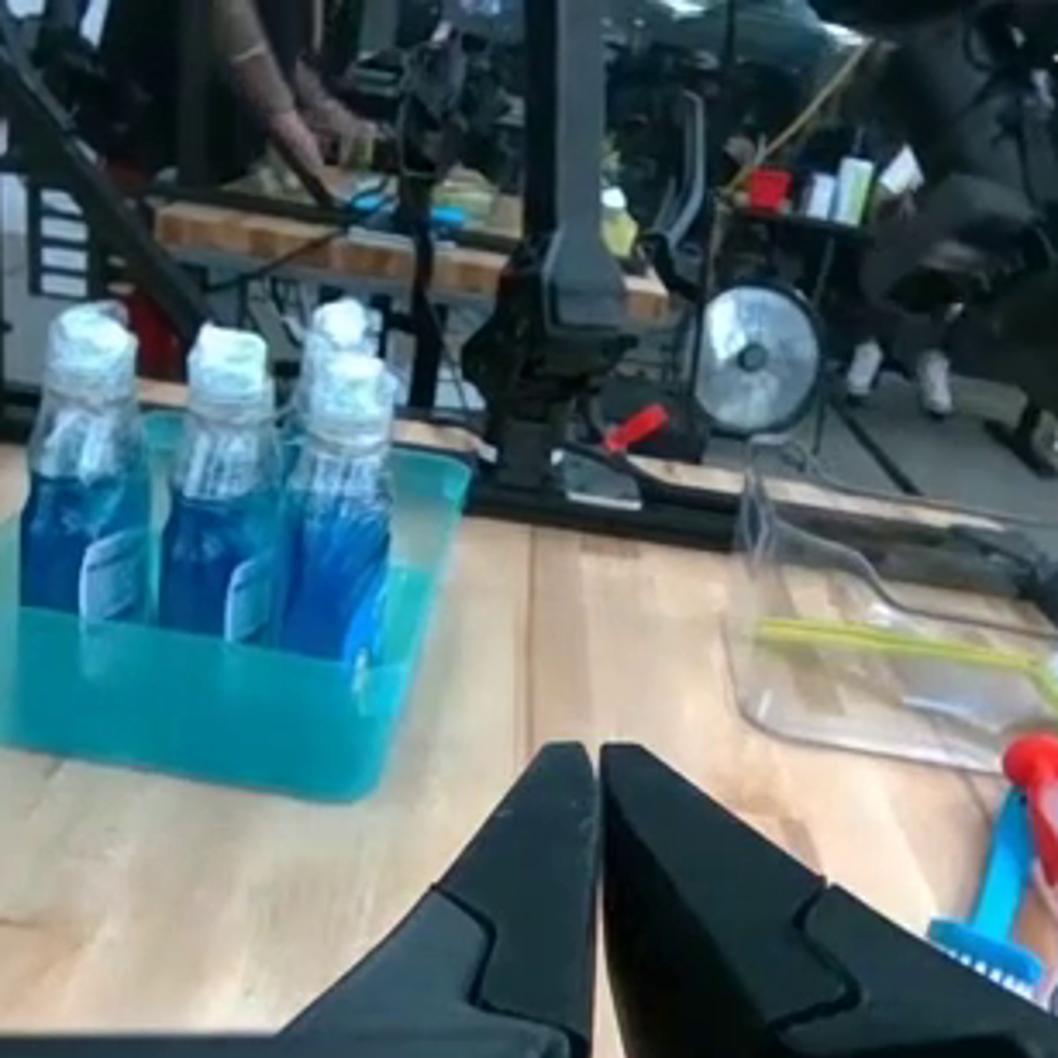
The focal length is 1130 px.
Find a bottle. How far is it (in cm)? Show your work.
Position in the image: (222, 539)
Opposite edges: (217, 634), (237, 331)
Apparent size = √((237 - 217)² + (634 - 331)²) = 304 px
Physical size ≈ 11.1 cm
Depth = focal length × physical size / apparent size = 1130 × 11.1 / 304 = 41.3 cm
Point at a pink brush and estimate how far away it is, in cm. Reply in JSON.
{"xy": [1042, 756], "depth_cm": 51.2}
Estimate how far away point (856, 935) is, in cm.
6.9
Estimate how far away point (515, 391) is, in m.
0.721
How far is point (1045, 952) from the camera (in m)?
0.428
